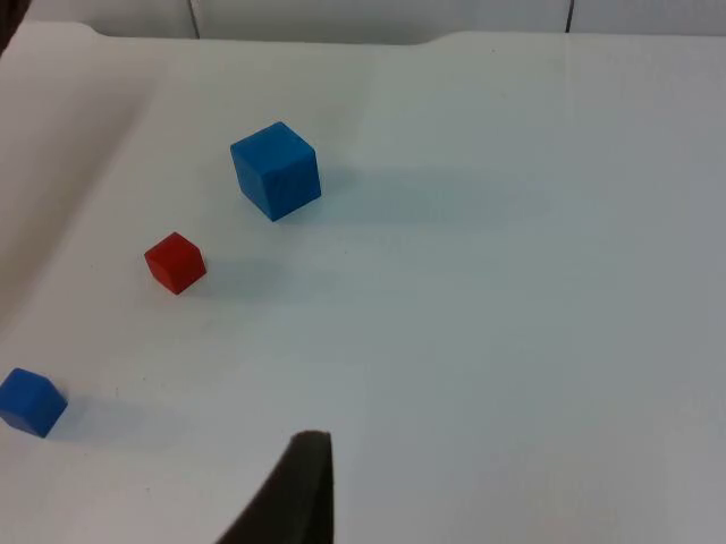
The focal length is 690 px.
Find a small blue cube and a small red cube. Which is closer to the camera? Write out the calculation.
Small blue cube: at (31, 401), depth ≈ 42.8 cm
Small red cube: at (176, 261), depth ≈ 49.7 cm
Compare the depths: 42.8 < 49.7
Closer: small blue cube
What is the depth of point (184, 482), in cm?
41.7
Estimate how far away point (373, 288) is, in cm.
50.6
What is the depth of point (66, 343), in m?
0.49
